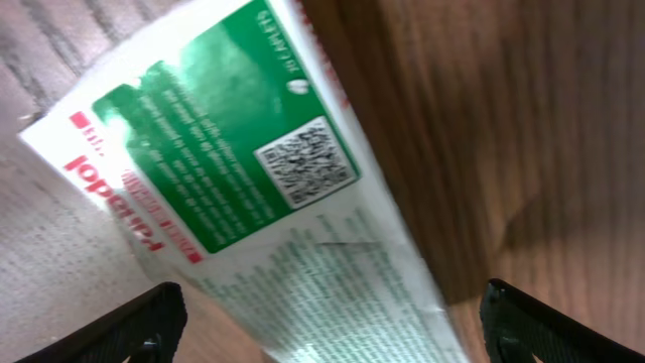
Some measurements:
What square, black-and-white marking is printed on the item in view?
It is a QR code.

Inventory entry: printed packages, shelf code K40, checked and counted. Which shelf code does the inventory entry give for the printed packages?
The shelf code given is K40.

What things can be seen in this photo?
A white printed package with a green panel, a brown surface beneath it, and two black gripper fingers are in view.

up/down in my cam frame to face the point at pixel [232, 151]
Up

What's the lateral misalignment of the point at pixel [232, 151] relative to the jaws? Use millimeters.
Left by 16 millimeters

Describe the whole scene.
A white package with a green panel, red lettering and a QR code lies at an angle on a brown, streaked surface. The tips of two black gripper fingers show along the bottom edge. The picture is a little blurry, and light reflects off the left side of the scene.

